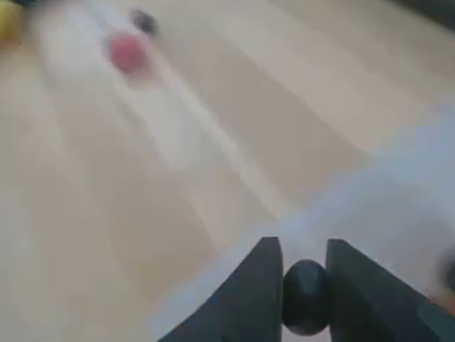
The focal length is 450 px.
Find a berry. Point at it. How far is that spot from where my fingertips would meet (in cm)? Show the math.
Where the fingertips would meet: pixel (305, 273), depth ≈ 10.9 cm
Berry: pixel (304, 292), depth ≈ 9.6 cm
Forward = object depth - fingertip depth = 9.6 - 10.9 = -1.3 cm
Right of the fingertips ≈ -0.1 cm
Down from the fingertips ≈ 0.2 cm
Straight-line distance = sqrt(forward^2 + right^2 + down^2) = sqrt((-1.3)^2 + (-0.1)^2 + 0.2^2) = 1.3 cm
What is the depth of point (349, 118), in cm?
25.7
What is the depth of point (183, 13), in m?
0.373
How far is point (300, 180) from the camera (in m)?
0.242
